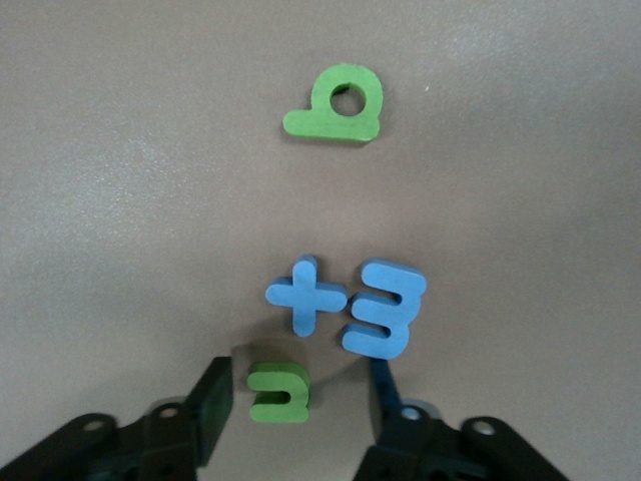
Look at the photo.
range to point x=476, y=379 (metres): 0.155
straight-line distance the green foam letter at x=280, y=392 to point x=273, y=450 (metres): 0.028
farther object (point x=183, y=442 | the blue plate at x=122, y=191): No blue plate visible.
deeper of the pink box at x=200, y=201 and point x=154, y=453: Not in this picture.
point x=393, y=283 distance to camera (metres): 0.140
